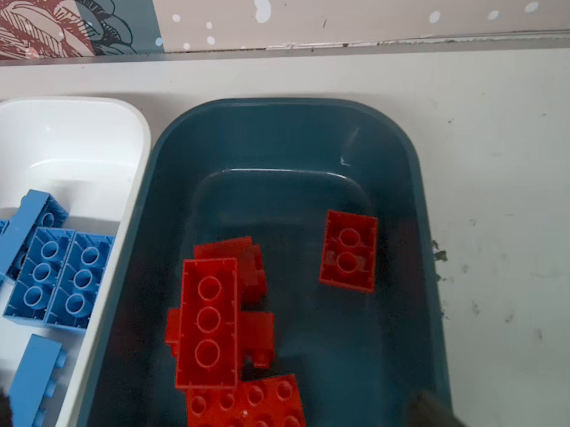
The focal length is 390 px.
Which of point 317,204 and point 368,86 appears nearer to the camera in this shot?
point 317,204

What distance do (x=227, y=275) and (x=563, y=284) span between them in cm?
20.9

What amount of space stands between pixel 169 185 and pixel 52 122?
0.399 feet

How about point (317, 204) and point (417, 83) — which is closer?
point (317, 204)

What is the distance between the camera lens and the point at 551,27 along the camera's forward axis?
410 mm

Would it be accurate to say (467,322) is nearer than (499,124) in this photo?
Yes

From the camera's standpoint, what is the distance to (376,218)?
272 mm

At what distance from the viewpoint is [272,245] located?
288 millimetres

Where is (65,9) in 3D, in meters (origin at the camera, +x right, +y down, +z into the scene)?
(-0.239, -0.209, 0.382)

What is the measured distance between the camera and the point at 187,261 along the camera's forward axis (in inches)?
8.80

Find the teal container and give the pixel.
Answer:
(276, 127)

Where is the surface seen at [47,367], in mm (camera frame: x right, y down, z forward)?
(-142, 87, 219)

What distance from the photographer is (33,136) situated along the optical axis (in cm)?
29.5

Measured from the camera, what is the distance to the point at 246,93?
0.362 m

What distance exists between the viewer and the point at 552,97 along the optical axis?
13.90 inches

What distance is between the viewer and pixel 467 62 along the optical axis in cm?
37.4

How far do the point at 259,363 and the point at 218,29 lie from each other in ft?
1.041

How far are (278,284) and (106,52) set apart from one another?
334 millimetres
